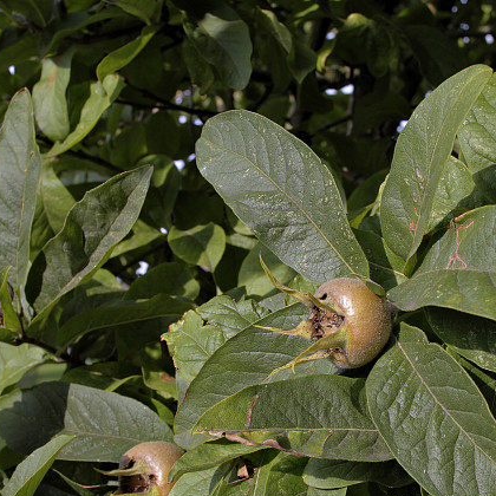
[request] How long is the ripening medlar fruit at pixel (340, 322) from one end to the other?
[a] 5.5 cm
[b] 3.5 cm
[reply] a
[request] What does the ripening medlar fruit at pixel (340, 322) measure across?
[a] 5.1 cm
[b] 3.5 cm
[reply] b
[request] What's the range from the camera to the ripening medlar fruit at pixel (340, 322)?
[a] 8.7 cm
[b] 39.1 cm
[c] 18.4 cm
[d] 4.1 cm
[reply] b
